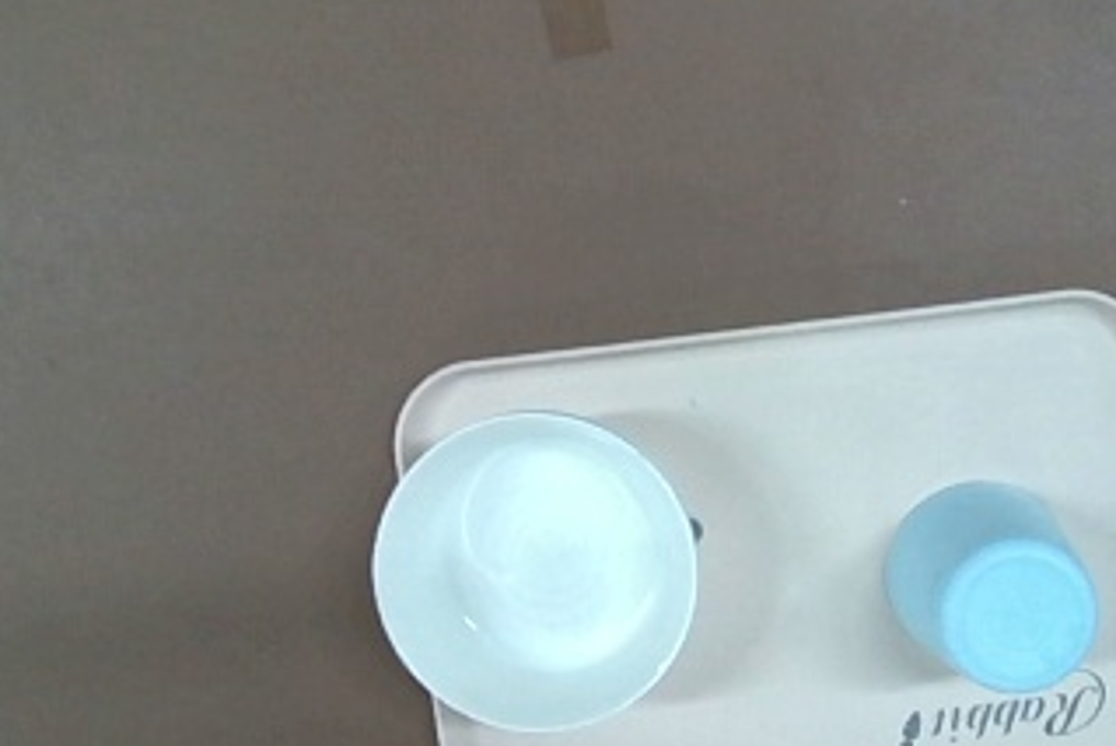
Prompt: Which side should I shove the tray at [799, 733] from, right or left, so it slides out of the frame across the closer side edge?
Response: Left.

Prompt: If the light blue cup were pushed to the left in the image, would it end up nearer the photo's centre?
Response: Yes.

Prompt: If you guide a person facing the camera toward the light blue cup by clock directions, with 12 straight ahead, is it closer to 9 o'clock or 3 o'clock?
Response: 9 o'clock.

